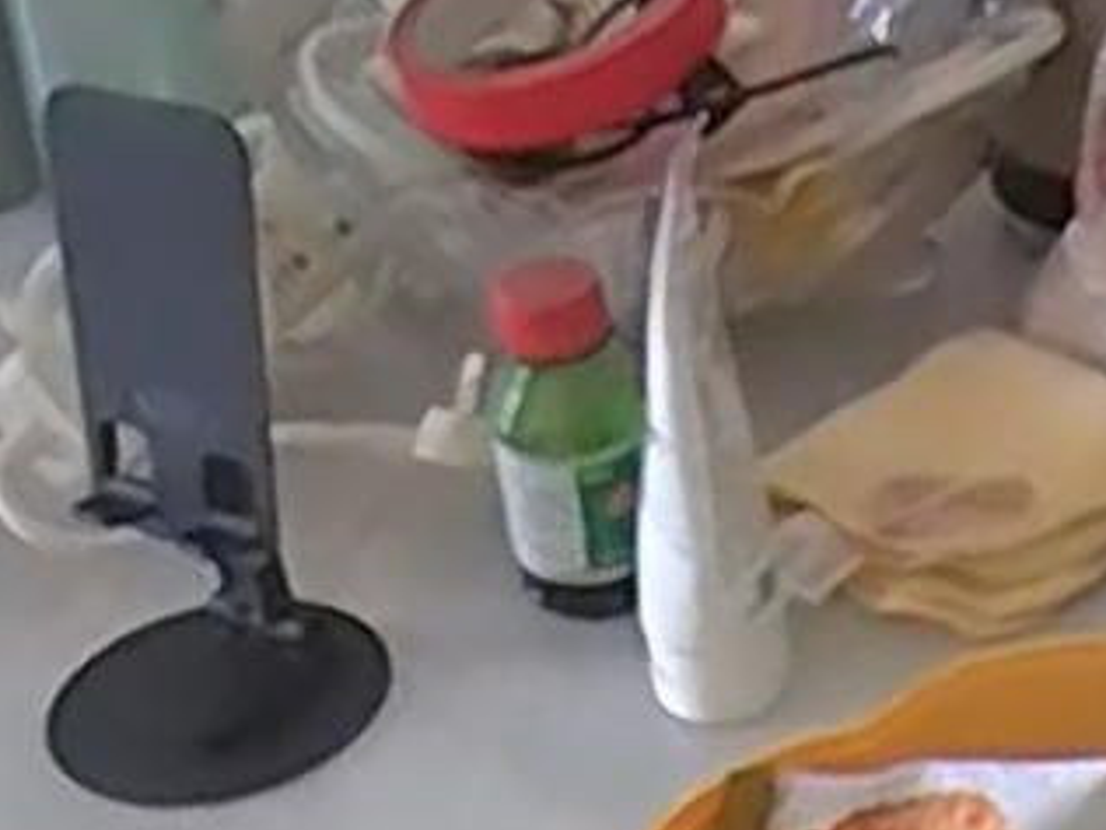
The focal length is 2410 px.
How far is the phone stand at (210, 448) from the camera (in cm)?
62.2
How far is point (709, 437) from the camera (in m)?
0.58
